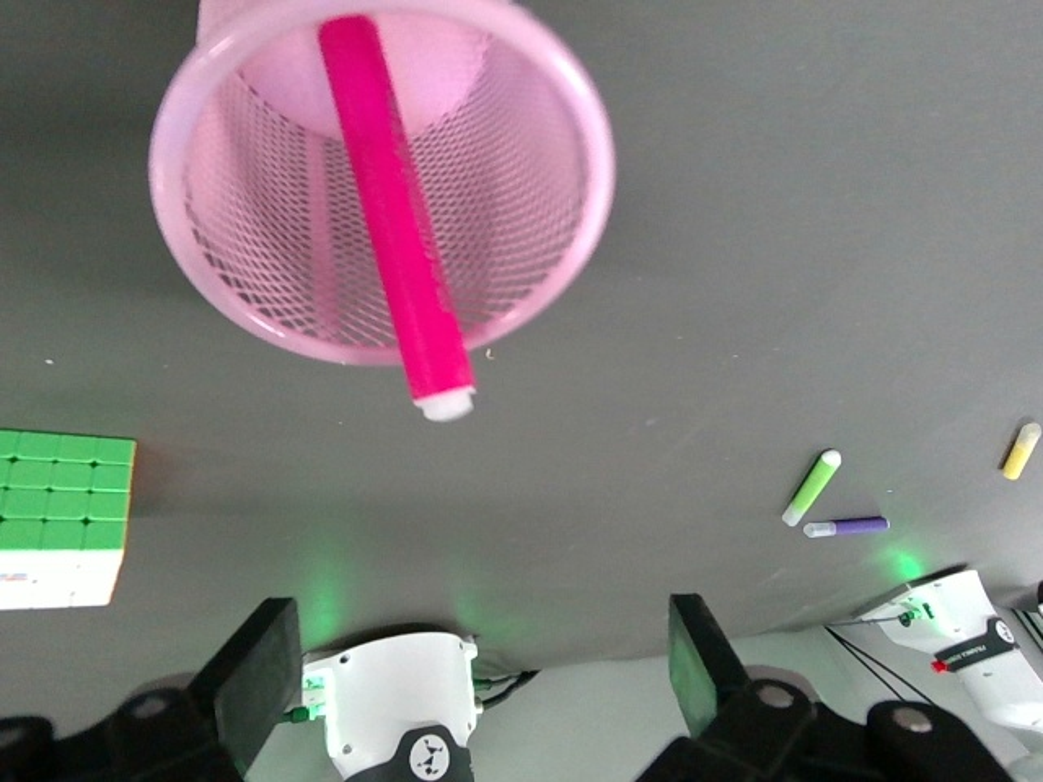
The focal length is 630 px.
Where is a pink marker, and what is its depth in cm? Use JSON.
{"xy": [435, 362], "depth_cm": 14.9}
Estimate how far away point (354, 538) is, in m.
0.450
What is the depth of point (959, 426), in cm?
56.2
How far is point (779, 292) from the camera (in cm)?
34.2
